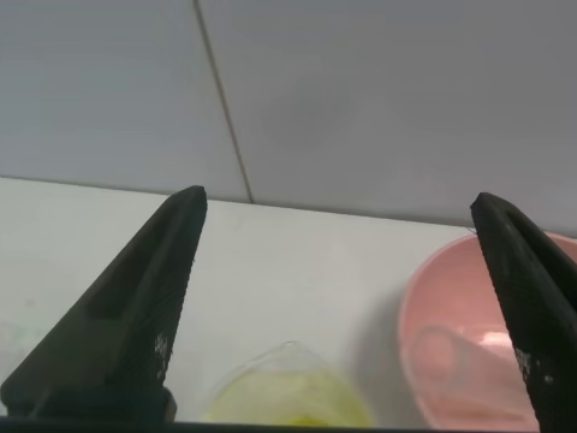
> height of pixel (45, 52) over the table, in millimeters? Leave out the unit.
149
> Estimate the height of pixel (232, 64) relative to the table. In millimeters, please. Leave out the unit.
143
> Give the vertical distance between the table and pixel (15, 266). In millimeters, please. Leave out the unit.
0
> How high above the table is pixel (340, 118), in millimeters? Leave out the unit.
104
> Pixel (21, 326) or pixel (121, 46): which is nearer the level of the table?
pixel (21, 326)
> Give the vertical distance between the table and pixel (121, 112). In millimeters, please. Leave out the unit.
97
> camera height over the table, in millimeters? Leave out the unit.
275
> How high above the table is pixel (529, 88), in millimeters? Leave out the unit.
134
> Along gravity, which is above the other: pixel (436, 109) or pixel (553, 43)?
pixel (553, 43)
